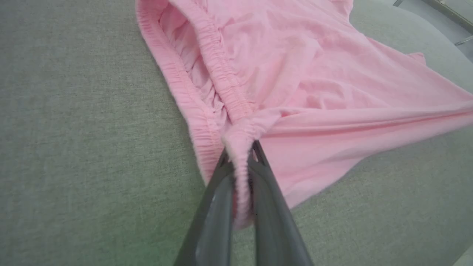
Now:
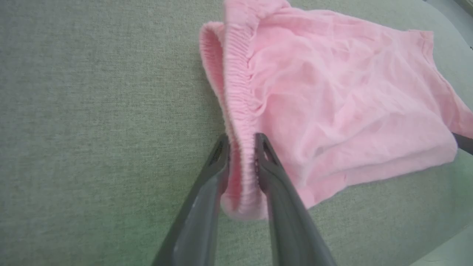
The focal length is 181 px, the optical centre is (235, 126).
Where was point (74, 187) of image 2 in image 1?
[158, 238]
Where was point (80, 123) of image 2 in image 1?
[152, 173]
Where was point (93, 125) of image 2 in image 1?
[165, 173]
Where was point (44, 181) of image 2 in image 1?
[129, 238]
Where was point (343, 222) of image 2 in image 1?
[400, 228]
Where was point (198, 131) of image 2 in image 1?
hidden
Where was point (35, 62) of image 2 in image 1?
[98, 120]
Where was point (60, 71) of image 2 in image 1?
[123, 125]
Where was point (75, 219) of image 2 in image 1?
out of view
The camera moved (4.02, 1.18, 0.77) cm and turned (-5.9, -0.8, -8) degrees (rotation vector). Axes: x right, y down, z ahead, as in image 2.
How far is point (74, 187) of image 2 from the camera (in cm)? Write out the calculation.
Match in image 1: (158, 238)
Lens distortion: too large to triangulate
Estimated depth ≈ 9.5 cm
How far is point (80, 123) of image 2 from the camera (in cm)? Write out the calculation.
Match in image 1: (152, 173)
Lens distortion: small
Corrected for the turn = (152, 173) rotated by (5.9, 0.8, 8) degrees = (152, 142)
Parallax in x = 152 − 80 = 72 px
Pixels from centre = 152 − 235 = -83 px
Depth = (focal length × move right − pixels from centre × move ahead) / parallax = (181 × 4.02 − (-83) × 0.77) / 72 = (727.62 − (-63.91)) / 72 = 791.53 / 72 = 11.0 cm
